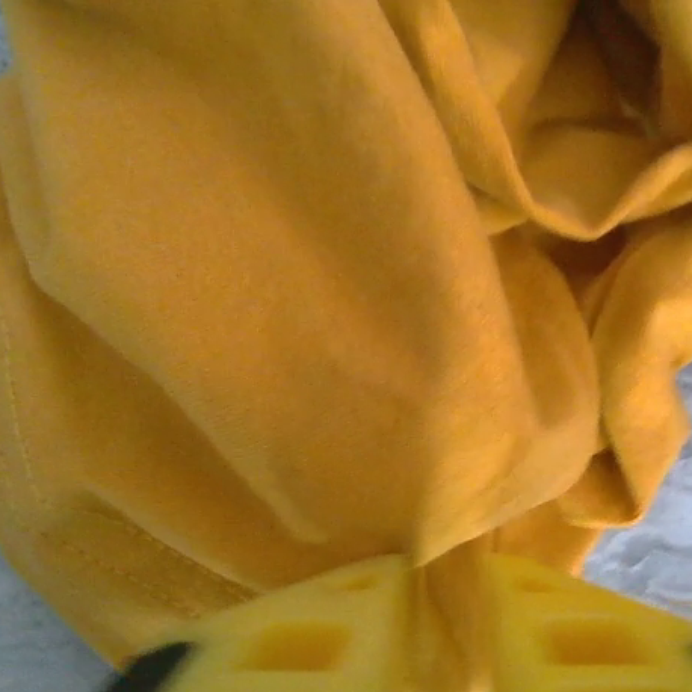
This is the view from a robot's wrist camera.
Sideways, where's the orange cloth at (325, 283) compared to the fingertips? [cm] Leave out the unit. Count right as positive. -1.5
